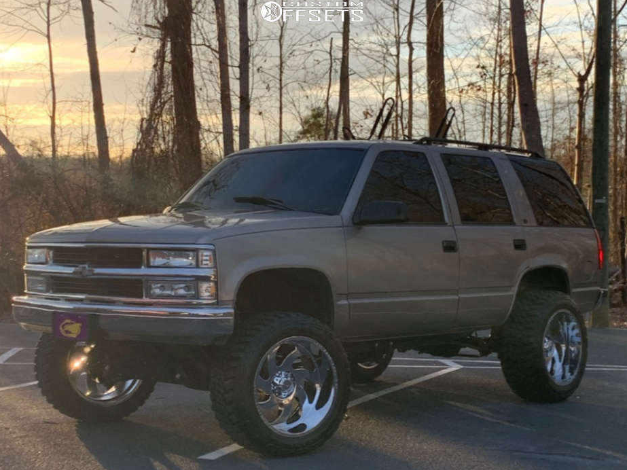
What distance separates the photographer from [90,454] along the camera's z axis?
598cm

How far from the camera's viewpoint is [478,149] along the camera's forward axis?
8235mm

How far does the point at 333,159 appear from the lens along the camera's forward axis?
718 centimetres

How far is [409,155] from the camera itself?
7.46 metres

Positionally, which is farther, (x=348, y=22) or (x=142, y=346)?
(x=348, y=22)

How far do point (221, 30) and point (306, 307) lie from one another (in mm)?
12944

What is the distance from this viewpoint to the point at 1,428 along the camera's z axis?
667 cm

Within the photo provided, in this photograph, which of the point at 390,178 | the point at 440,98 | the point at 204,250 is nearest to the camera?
the point at 204,250

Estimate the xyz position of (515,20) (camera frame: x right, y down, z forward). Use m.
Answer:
(3.49, -3.71, 16.66)

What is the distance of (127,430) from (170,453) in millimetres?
874

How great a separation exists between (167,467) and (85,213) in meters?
11.7

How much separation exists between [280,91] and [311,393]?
20.1 meters

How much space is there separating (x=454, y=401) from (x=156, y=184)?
39.6 ft

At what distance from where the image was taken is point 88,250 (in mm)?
6130

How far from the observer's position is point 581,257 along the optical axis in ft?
28.7

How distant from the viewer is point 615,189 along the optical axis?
3192 centimetres

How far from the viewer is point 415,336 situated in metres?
7.34

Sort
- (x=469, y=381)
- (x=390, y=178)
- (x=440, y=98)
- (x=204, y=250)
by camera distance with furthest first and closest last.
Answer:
(x=440, y=98), (x=469, y=381), (x=390, y=178), (x=204, y=250)

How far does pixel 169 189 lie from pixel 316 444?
13.5 m

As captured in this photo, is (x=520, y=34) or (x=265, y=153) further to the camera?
(x=520, y=34)

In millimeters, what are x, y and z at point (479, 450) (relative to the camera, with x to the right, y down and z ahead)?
(1083, 1409, 6261)

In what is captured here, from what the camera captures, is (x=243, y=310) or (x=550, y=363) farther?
(x=550, y=363)

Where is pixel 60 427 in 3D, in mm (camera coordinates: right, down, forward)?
(-1792, 1362, 6775)
